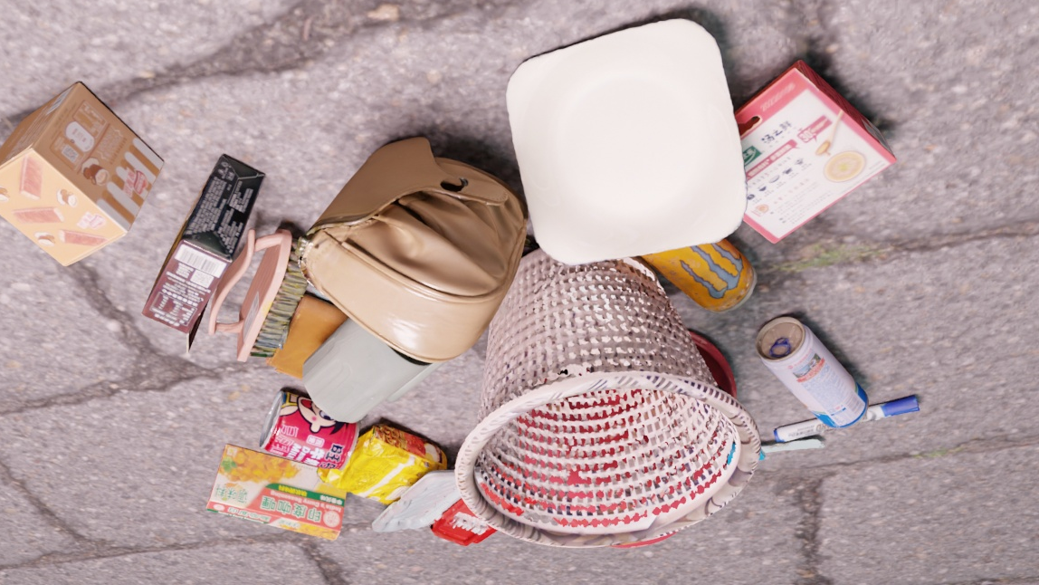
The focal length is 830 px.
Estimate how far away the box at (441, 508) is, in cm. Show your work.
Endpoints: (371, 526), (494, 526)
True size ~ 14.6 cm
Apparent size = 494 - 371 = 123 px
Depth = focal length * true size / apparent size = 830 * 14.6 / 123 = 98.5 cm
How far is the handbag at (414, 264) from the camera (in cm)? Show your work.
Endpoints: (339, 192), (500, 302)
True size ~ 14.6 cm
Apparent size = sqrt((500 - 339)**2 + (302 - 192)**2) = 195 px
Depth = focal length * true size / apparent size = 830 * 14.6 / 195 = 62.1 cm
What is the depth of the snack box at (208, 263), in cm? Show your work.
Endpoints: (247, 164), (166, 325)
True size ~ 15.2 cm
Apparent size = sqrt((247 - 166)**2 + (325 - 164)**2) = 180 px
Depth = focal length * true size / apparent size = 830 * 15.2 / 180 = 70.1 cm
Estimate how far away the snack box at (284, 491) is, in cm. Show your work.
Endpoints: (216, 476), (343, 509)
True size ~ 15.6 cm
Apparent size = sqrt((343 - 216)**2 + (509 - 476)**2) = 131 px
Depth = focal length * true size / apparent size = 830 * 15.6 / 131 = 98.8 cm
